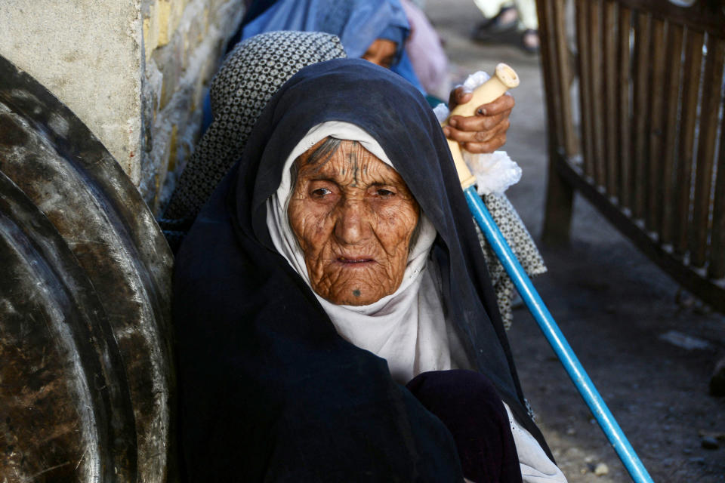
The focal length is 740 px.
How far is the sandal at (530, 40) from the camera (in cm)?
1096.9
